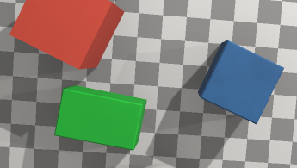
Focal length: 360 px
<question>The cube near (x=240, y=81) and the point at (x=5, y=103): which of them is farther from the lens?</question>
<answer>the point at (x=5, y=103)</answer>
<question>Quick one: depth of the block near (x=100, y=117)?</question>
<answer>24.3cm</answer>
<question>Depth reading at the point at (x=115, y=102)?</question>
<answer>24.2cm</answer>
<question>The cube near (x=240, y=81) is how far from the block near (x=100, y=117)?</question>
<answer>9.4cm</answer>
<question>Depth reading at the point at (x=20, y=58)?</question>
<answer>27.6cm</answer>
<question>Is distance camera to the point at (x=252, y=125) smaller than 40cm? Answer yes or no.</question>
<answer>yes</answer>
